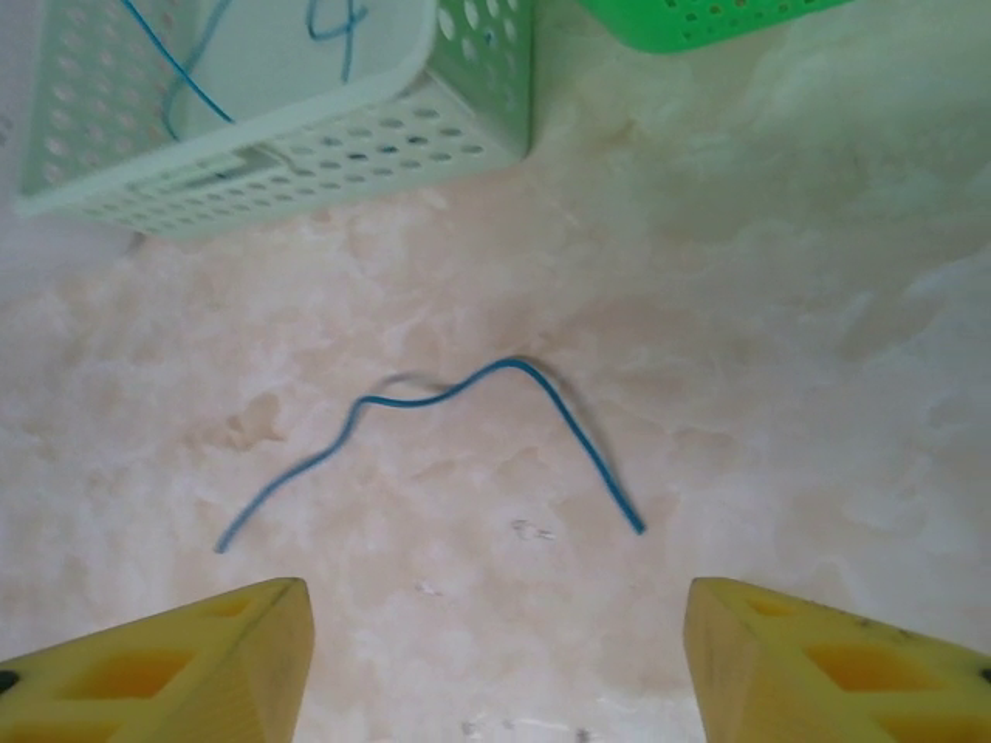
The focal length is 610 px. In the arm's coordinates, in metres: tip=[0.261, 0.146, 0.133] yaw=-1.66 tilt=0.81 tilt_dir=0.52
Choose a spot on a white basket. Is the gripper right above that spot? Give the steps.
White basket: at (431, 109)
Spot straight below the gripper: (691, 546)
Gap right in the image ≈ -0.060 m
Gap up in the image ≈ 0.140 m
Image right, in the arm's axes = (cos(yaw), sin(yaw)) = (cos(-1.66), sin(-1.66)) = (-0.089, -0.996)
Image up, in the arm's axes = (-sin(yaw), cos(yaw)) = (0.996, -0.089)
Move = gap right * image right + gap up * image up = -0.060 * (-0.089, -0.996) + 0.140 * (0.996, -0.089) = (0.145, 0.047) m
Target = tip + move = (0.261, 0.146) + (0.145, 0.047) = (0.406, 0.193) m
Length of the move = sqrt(0.145^2 + 0.047^2) = 0.152 m
Lined up (within 0.02 m)? 0.152 >= 0.02, so no
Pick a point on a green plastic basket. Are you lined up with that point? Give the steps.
Green plastic basket: at (644, 23)
Spot straight below the gripper: (691, 546)
Gap right in the image ≈ 0.004 m
Gap up in the image ≈ 0.164 m
Image right, in the arm's axes = (cos(yaw), sin(yaw)) = (cos(-1.66), sin(-1.66)) = (-0.089, -0.996)
Image up, in the arm's axes = (-sin(yaw), cos(yaw)) = (0.996, -0.089)
Move = gap right * image right + gap up * image up = 0.004 * (-0.089, -0.996) + 0.164 * (0.996, -0.089) = (0.163, -0.019) m
Target = tip + move = (0.261, 0.146) + (0.163, -0.019) = (0.424, 0.127) m
Length of the move = sqrt(0.163^2 + (-0.019)^2) = 0.164 m
Lined up (within 0.02 m)? 0.164 >= 0.02, so no
